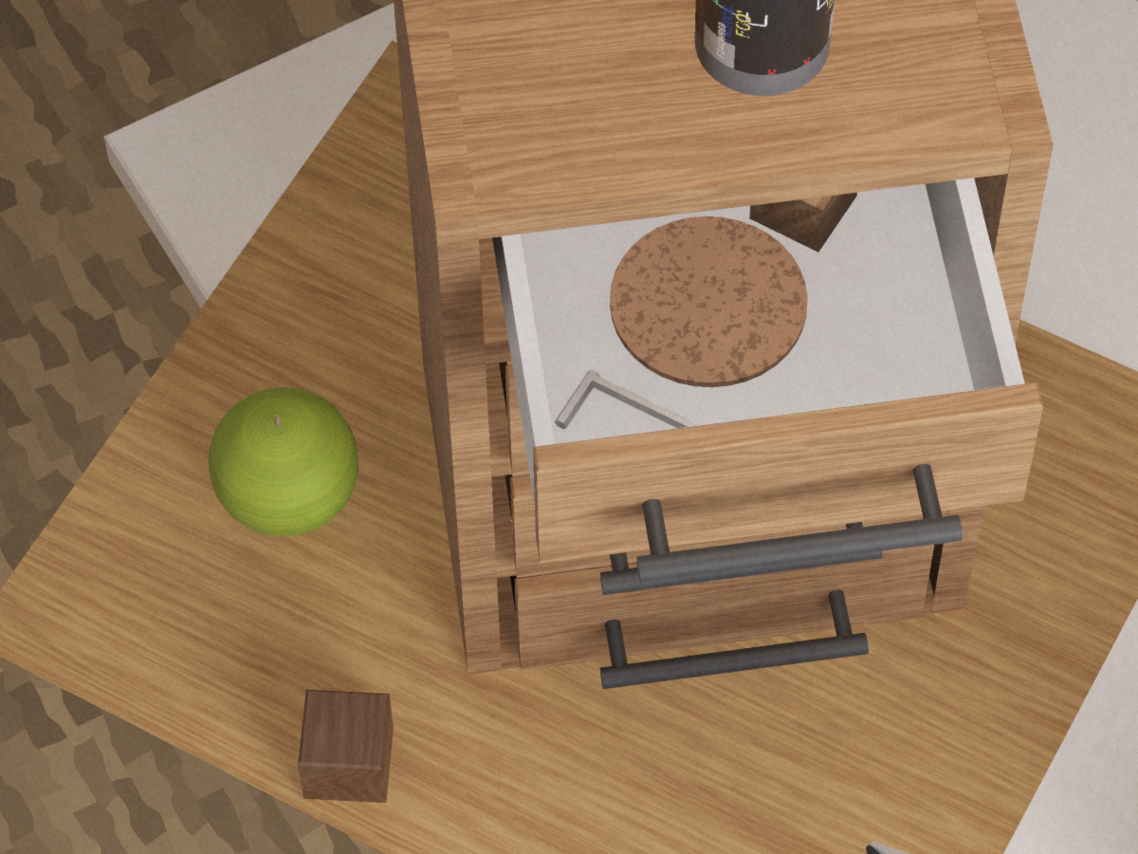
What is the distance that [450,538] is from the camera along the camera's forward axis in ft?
5.955

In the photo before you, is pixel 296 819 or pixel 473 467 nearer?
pixel 473 467

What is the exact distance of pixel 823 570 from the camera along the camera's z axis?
5.758 ft

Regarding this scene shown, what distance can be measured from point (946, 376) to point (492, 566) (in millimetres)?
292

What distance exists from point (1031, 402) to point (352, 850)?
3.885 feet

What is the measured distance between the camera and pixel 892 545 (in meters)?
1.448

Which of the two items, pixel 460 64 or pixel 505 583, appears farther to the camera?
pixel 505 583

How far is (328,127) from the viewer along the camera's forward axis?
200.1cm

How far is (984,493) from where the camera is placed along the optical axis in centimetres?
149.5

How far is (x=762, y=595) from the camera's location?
176.9cm

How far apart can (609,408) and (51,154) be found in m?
1.398

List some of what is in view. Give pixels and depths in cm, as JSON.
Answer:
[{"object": "cube", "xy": [345, 746], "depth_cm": 175.5}, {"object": "coaster", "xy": [708, 302], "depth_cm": 155.2}]

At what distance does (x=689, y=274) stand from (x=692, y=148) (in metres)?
0.093

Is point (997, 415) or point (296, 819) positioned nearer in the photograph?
point (997, 415)

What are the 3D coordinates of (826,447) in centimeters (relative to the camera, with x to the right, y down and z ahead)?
(10.6, 0.8, 144.1)

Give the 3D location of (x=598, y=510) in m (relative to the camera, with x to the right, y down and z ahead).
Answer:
(0.012, 0.035, 1.460)

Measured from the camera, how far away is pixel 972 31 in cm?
151.1

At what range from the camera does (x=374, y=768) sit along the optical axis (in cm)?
175.0
